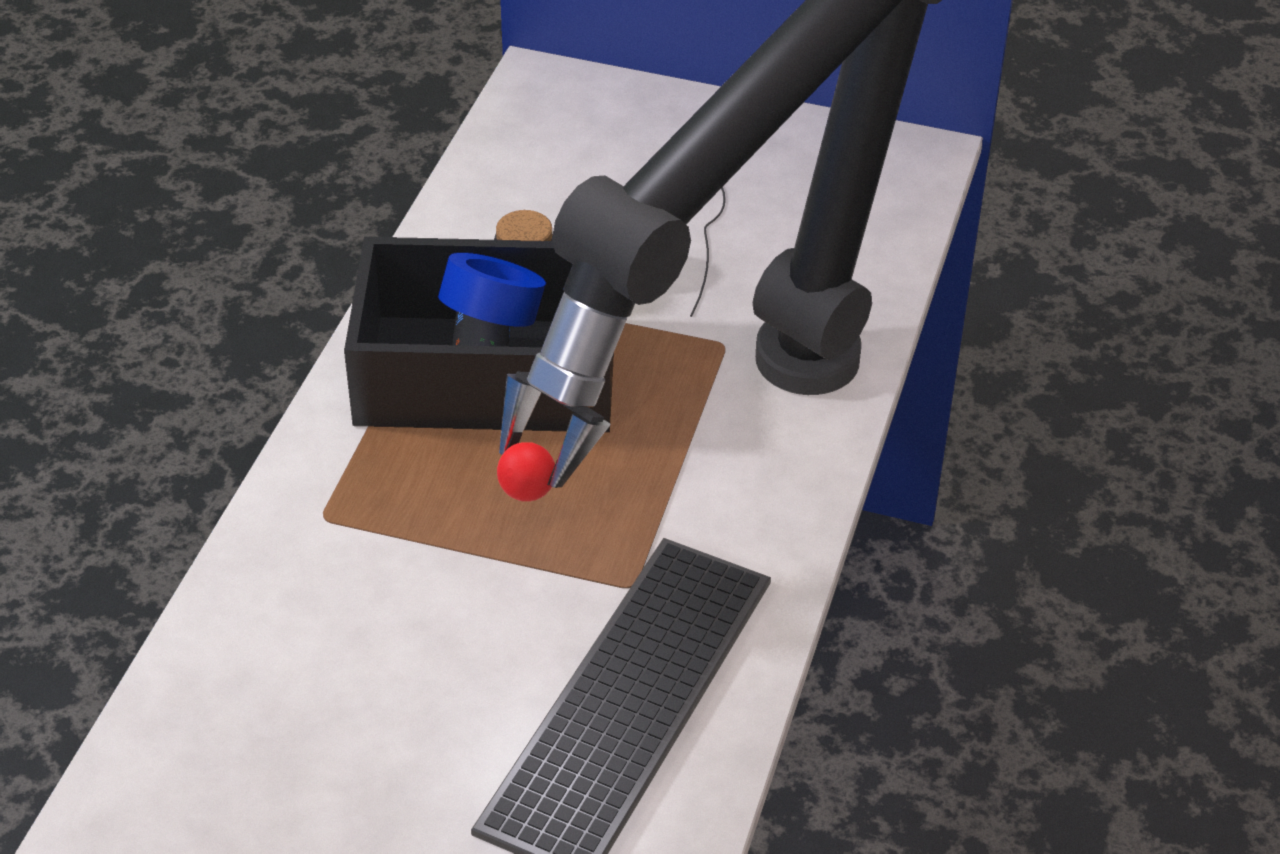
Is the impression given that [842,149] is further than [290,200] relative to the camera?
No

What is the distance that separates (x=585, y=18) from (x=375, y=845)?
4.359ft

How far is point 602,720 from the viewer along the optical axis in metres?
2.273

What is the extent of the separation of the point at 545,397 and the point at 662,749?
48.7cm

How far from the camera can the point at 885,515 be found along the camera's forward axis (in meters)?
3.556

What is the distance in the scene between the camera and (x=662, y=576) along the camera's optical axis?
241.5 cm

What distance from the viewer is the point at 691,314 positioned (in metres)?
2.736

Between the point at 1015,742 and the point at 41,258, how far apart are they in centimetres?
193.6

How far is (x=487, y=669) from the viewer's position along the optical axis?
234.1 cm

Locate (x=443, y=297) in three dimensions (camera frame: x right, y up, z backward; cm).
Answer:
(-22.7, 14.9, -257.0)

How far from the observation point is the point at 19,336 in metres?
3.836

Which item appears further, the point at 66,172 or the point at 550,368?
the point at 66,172

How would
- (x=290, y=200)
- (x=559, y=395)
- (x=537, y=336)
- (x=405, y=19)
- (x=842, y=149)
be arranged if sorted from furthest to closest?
1. (x=405, y=19)
2. (x=290, y=200)
3. (x=537, y=336)
4. (x=842, y=149)
5. (x=559, y=395)

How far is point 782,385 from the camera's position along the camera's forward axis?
2637 millimetres

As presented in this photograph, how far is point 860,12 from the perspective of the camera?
2.313 m

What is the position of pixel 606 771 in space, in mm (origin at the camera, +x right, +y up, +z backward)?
(-34, -345, -2228)

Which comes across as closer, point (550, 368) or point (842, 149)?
point (550, 368)

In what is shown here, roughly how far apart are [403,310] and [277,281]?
1.285 metres

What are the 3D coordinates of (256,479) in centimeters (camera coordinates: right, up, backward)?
(-43.7, -6.0, -253.4)

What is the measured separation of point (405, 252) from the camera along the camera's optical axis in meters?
2.649

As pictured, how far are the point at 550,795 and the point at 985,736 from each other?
47.19 inches

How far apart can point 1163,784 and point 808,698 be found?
0.523 meters

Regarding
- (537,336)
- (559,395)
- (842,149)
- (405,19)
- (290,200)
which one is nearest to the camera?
(559,395)
